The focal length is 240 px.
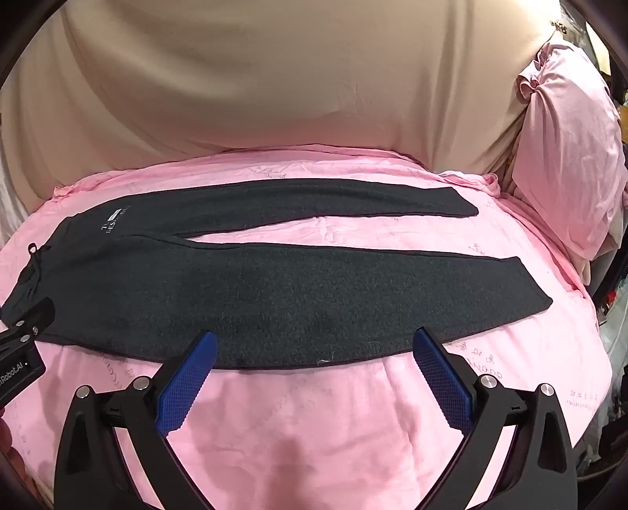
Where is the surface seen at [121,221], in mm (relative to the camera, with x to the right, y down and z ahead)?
(-398, -88, 364)

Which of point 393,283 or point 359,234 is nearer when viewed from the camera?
point 393,283

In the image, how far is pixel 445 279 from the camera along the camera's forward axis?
27.9 centimetres

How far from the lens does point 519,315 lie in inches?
9.35

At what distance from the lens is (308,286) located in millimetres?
262

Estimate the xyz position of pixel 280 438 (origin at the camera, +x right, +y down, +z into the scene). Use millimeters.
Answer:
(-29, 133, 151)

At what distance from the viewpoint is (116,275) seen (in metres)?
0.261

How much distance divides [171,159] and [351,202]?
1.615 ft

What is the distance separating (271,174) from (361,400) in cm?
46.6

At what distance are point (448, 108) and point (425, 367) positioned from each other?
1.921 ft

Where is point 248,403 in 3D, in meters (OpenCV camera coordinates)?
(-0.058, 0.113, 0.171)

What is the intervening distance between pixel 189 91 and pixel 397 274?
52.8 centimetres

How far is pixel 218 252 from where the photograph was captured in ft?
0.984

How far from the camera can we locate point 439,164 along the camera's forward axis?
0.541m

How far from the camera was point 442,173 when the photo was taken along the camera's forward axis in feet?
1.784

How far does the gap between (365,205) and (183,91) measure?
44.9cm

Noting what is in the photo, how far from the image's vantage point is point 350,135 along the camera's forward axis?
521 mm

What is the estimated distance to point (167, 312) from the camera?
0.758 feet

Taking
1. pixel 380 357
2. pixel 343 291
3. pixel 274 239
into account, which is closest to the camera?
pixel 380 357

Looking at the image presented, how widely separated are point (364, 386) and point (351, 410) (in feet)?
0.081

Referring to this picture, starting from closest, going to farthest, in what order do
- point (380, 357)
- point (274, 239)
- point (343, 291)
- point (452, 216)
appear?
point (380, 357)
point (343, 291)
point (274, 239)
point (452, 216)

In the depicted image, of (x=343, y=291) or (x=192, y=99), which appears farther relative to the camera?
(x=192, y=99)

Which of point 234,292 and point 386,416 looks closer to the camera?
point 386,416
